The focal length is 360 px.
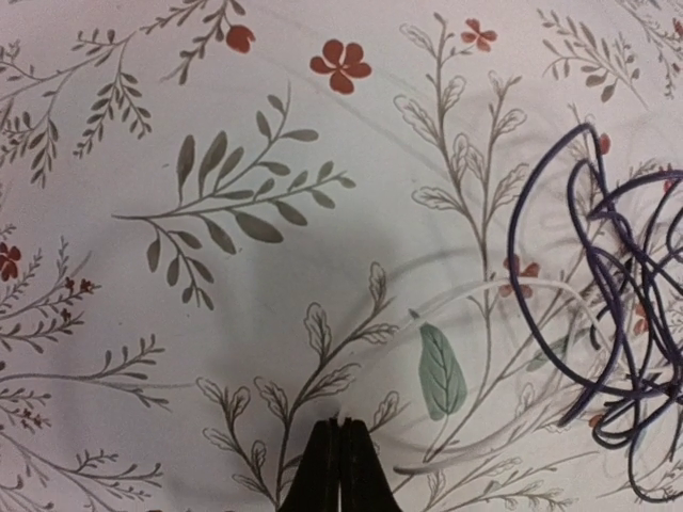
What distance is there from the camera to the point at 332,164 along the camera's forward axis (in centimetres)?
9.4

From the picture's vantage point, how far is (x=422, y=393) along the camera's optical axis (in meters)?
0.097

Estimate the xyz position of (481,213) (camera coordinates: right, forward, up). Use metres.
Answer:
(0.040, 0.096, 0.010)

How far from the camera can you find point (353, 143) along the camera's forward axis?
0.308 ft

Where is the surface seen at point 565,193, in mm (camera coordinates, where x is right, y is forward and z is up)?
(70, 97, 18)

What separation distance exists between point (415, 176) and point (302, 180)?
0.099 ft

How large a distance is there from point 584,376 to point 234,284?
11.6cm

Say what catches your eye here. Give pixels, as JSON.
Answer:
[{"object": "pale strand", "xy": [522, 283]}, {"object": "cables", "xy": [624, 353]}]

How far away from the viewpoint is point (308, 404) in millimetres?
96

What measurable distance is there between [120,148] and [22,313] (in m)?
0.067

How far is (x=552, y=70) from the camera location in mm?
96

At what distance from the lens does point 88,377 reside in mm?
92

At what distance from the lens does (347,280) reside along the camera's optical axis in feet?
0.311

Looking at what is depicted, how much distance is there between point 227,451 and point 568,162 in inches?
5.43

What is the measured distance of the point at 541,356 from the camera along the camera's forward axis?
0.322ft
